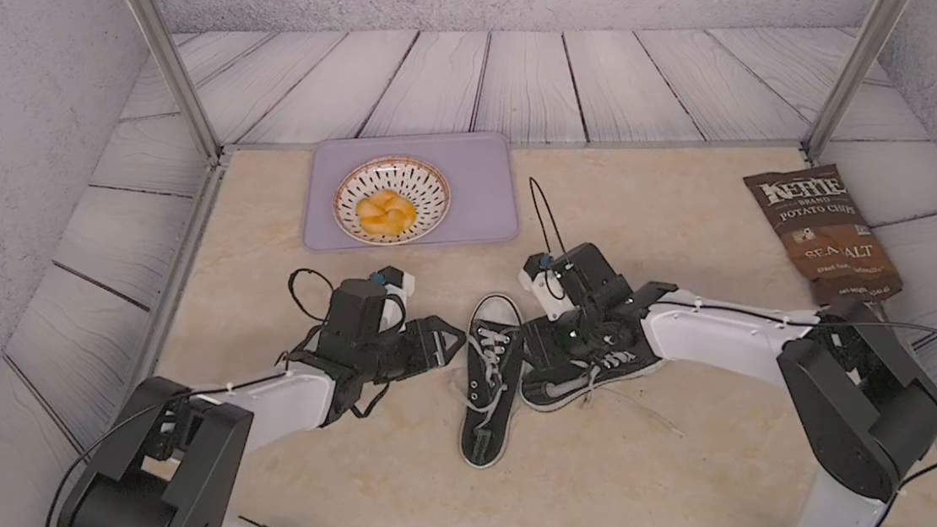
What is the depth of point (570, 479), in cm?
84.1
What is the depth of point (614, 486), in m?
0.83
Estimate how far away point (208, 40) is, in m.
1.09
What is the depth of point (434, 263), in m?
1.07
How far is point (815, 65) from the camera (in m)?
1.13
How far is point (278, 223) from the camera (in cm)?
112.5
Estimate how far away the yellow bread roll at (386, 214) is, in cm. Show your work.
Edges: (355, 214), (417, 214)
True size ≈ 10.4 cm
Size in the image = 417 - 355 = 62 px
Focal length ≈ 640 px
Depth = focal length · true size / size in the image = 640 · 10.4 / 62 = 107.4 cm
